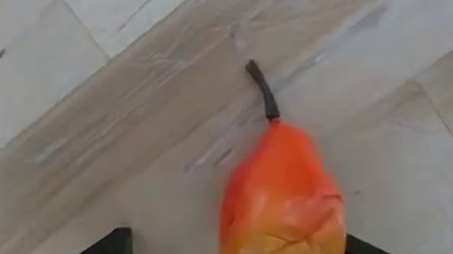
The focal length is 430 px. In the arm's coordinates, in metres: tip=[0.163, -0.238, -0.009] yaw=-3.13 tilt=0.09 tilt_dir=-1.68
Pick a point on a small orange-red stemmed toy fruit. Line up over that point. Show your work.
Small orange-red stemmed toy fruit: pixel (280, 231)
Going straight down, the gripper lands at: (223, 241)
Offset right in the picture ≈ 0.010 m
Offset up in the picture ≈ 0.011 m
Picture right, in the arm's axes = (cos(yaw), sin(yaw)) = (cos(-3.13), sin(-3.13)) = (-1.000, -0.012)
Picture up, in the arm's axes = (-sin(yaw), cos(yaw)) = (0.012, -1.000)
Move = offset right × picture right + offset up × picture up = 0.010 × (-1.000, -0.012) + 0.011 × (0.012, -1.000) = (-0.010, -0.011) m
Target = tip + move = (0.163, -0.238) + (-0.010, -0.011) = (0.153, -0.249) m
Length of the move = √((-0.010)² + (-0.011)²) = 0.015 m
Lined up before the move (within 0.02 m)? 0.015 < 0.02, so yes
